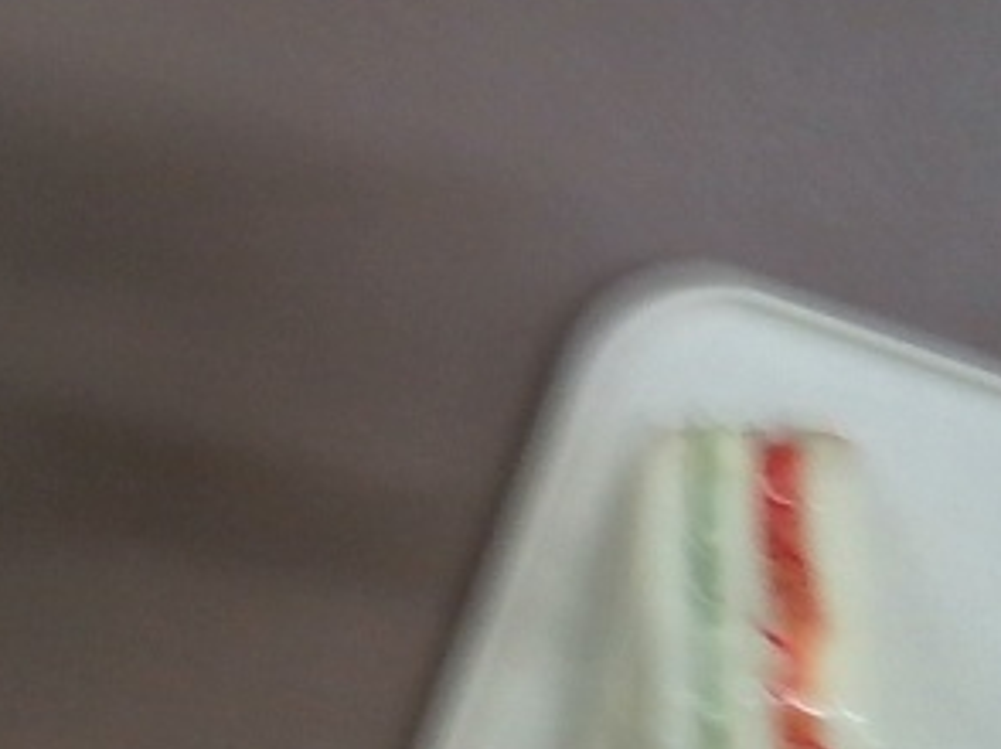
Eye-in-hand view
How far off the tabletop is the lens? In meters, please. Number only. 0.324
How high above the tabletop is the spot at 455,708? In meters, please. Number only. 0.000
